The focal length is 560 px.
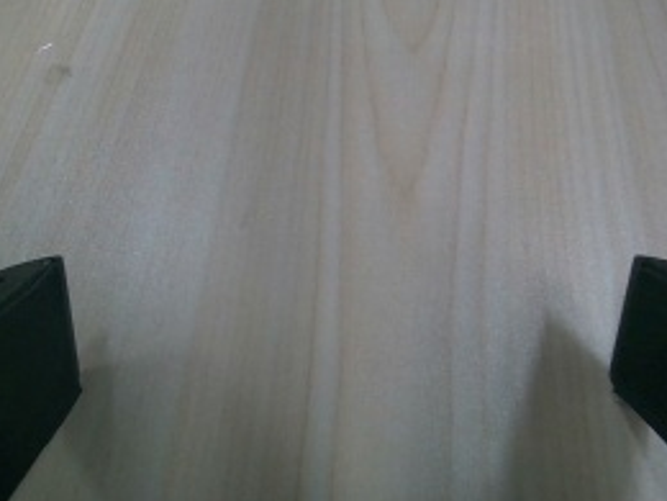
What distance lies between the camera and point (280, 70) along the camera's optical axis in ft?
0.416

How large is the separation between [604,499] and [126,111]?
0.380 ft

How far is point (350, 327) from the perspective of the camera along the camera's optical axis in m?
0.101

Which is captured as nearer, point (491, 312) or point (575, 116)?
point (491, 312)

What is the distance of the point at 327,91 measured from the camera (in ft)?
0.410

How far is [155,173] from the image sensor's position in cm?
11.3

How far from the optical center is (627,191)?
11.9cm

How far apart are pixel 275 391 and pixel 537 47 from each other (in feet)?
0.330

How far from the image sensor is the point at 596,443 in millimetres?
96

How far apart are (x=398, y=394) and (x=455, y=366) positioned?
0.45 inches

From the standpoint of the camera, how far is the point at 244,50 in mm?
129

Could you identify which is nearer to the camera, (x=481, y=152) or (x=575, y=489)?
(x=575, y=489)

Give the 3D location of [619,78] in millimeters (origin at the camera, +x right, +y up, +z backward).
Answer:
(65, 39, -132)

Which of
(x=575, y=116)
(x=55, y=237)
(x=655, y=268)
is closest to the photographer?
(x=655, y=268)

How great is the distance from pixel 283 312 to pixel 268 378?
12mm

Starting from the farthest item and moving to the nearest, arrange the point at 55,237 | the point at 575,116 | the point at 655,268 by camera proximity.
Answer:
the point at 575,116 → the point at 55,237 → the point at 655,268

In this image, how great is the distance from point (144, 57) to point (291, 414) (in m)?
0.087

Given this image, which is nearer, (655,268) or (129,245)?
(655,268)

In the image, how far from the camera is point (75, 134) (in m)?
0.115

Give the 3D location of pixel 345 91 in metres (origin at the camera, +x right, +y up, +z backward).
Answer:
(0.002, 0.036, -0.125)

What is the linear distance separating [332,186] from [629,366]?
0.198 ft

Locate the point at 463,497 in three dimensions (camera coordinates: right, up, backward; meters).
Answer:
(0.020, -0.039, -0.091)

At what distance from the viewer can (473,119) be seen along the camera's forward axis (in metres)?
0.124
